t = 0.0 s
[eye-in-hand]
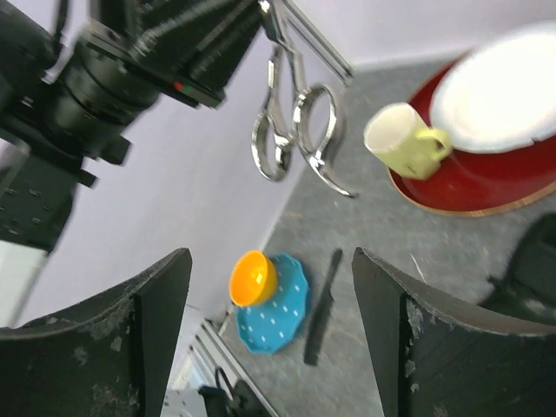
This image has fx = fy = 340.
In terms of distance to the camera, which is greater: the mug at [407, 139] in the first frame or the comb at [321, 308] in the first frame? comb
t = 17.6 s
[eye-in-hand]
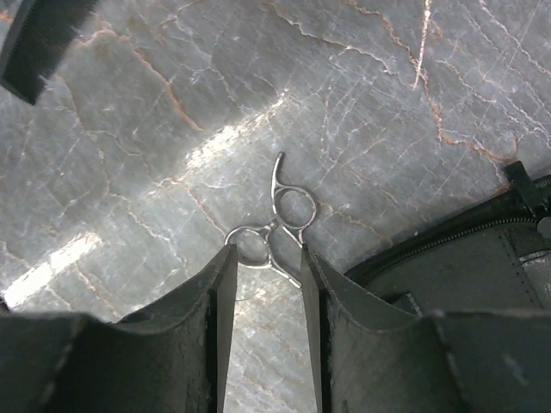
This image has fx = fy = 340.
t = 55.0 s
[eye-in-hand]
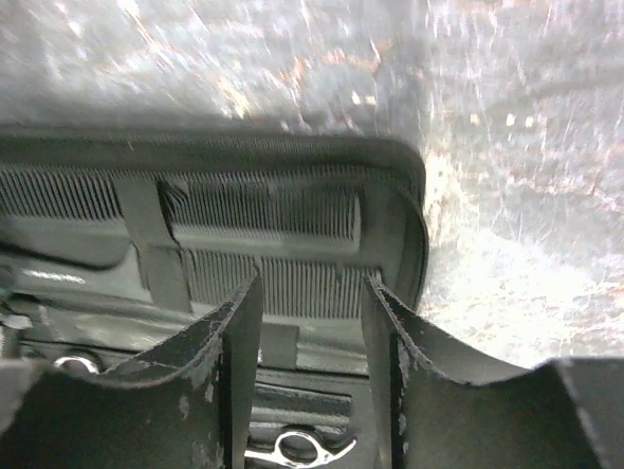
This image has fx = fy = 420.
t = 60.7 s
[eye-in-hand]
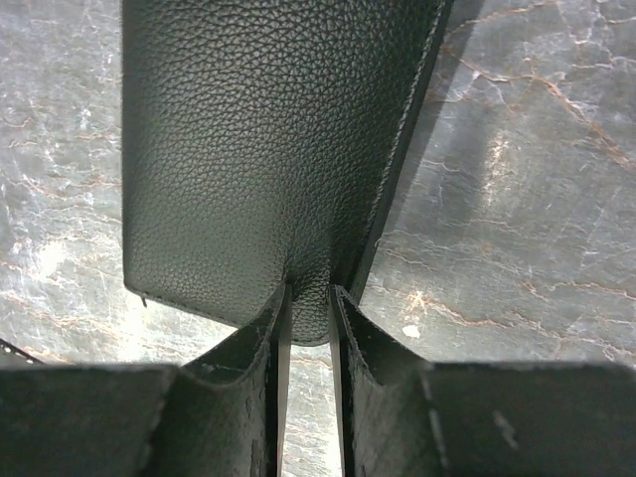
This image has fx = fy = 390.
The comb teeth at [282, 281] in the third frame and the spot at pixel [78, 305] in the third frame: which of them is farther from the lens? spot at pixel [78, 305] in the third frame
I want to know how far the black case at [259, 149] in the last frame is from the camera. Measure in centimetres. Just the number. 14
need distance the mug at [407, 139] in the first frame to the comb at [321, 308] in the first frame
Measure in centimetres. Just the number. 31
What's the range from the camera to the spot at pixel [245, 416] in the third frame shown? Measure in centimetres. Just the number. 11
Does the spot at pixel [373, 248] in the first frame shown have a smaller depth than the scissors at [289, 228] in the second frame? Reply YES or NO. NO
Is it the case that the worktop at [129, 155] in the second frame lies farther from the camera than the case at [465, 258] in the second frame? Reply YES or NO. YES
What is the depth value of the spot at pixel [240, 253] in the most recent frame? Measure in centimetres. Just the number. 15
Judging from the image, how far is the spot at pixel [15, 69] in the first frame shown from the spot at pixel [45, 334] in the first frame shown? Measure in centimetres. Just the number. 21
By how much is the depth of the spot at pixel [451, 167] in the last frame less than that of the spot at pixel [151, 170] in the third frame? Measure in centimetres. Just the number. 2
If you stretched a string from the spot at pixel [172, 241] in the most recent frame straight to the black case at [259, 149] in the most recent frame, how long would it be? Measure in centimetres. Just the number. 6
